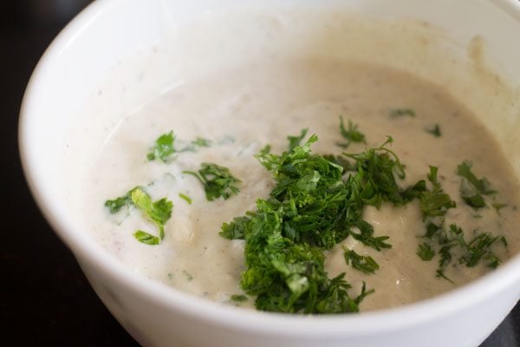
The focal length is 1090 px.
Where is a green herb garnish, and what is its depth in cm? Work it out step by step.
Pixel: (314, 225)
Endpoints: (255, 304), (390, 137)
Apparent size = √((390 - 255)² + (304 - 137)²) = 215 px
Actual size ≈ 6.3 cm
Distance = focal length × actual size / apparent size = 1090 × 6.3 / 215 = 31.9 cm
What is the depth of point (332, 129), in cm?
38.2
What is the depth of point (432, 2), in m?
0.388
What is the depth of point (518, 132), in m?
0.369
